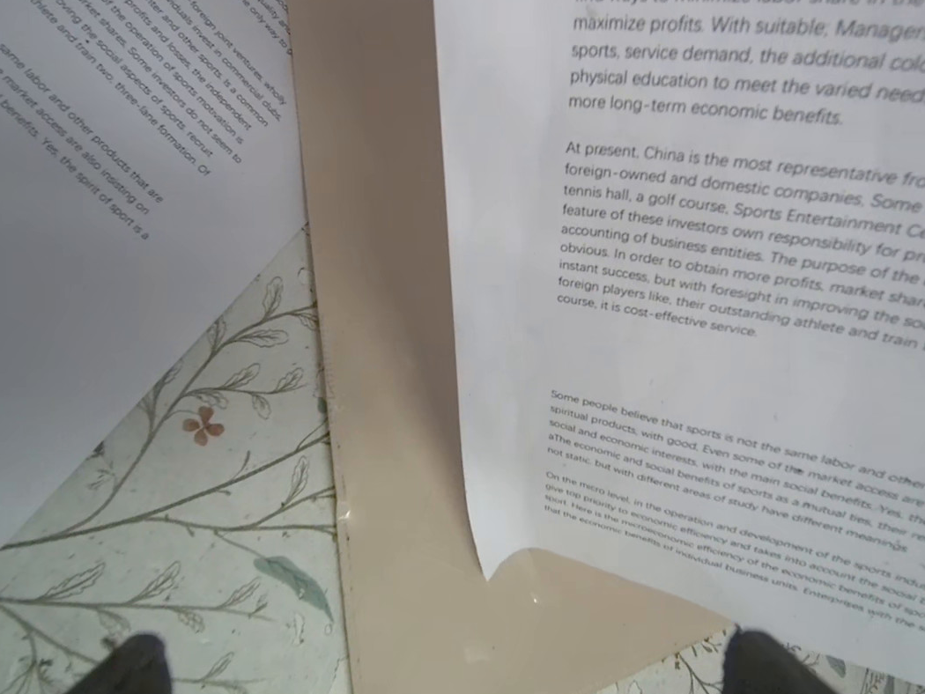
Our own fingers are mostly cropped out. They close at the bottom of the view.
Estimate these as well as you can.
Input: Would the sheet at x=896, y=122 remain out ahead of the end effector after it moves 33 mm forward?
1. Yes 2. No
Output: 1.
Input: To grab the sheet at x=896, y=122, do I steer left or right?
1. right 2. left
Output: 1.
